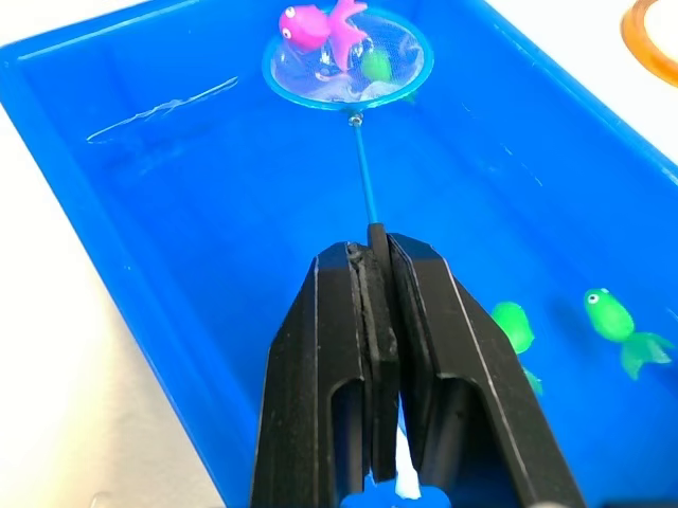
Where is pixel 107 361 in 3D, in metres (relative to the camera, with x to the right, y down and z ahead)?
(-0.102, 0.049, 0.181)

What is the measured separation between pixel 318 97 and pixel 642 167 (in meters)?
0.14

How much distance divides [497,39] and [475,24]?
0.01 m

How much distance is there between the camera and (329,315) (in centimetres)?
6.4

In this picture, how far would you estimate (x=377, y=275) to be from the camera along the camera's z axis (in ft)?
0.25

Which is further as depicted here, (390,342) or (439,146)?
(439,146)

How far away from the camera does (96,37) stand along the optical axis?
162mm

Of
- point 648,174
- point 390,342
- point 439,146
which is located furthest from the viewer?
point 439,146

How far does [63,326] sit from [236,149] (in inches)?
4.66

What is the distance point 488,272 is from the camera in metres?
0.20

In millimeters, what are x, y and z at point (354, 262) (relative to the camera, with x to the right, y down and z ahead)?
(3, 2, 79)

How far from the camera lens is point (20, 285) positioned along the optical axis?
192 mm

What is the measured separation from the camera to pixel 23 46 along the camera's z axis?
153 mm

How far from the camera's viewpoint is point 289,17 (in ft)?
0.60

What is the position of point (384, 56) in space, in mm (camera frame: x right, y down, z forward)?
(19, -83, 176)

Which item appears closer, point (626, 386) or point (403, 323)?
point (403, 323)

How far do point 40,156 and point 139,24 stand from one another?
0.07 m

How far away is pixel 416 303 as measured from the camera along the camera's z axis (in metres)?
0.07

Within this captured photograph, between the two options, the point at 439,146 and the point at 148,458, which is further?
the point at 439,146

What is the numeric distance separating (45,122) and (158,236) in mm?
70

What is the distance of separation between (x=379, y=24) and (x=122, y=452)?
21.5 centimetres

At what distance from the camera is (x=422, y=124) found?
24.0 cm

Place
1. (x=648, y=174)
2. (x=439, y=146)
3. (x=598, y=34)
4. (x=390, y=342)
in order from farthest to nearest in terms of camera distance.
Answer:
(x=598, y=34)
(x=439, y=146)
(x=648, y=174)
(x=390, y=342)
